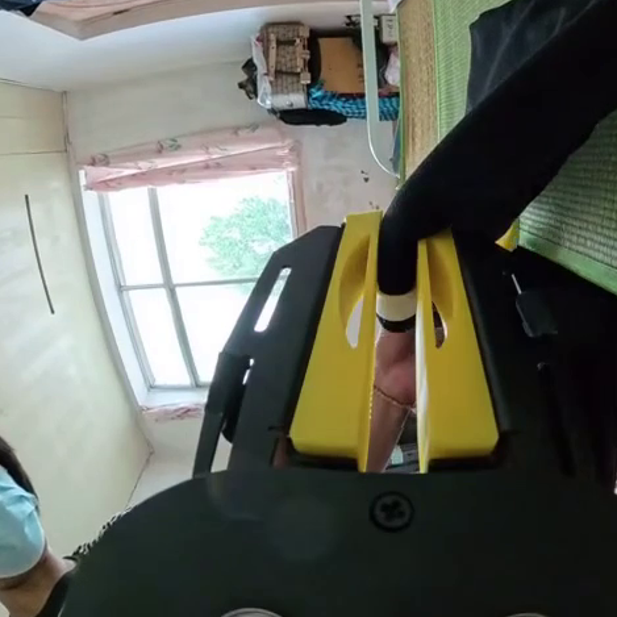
In this image, is the surface at 220,291 over 10 meters away from the camera? Write 1 for yes and 0 for no.
Answer:
0
Between the surface at 107,130 and the surface at 225,304, how much farther out is the latter?
Answer:
The surface at 225,304 sits deeper in the scene than the surface at 107,130, by 0.96 meters.
Depth to the surface at 346,187, please.
Answer:
The z-distance from the camera to the surface at 346,187 is 3.36 meters.
Where along the depth axis is the surface at 124,203, counting from the camera?
Answer:
In this image, the depth of the surface at 124,203 is roughly 3.78 meters.
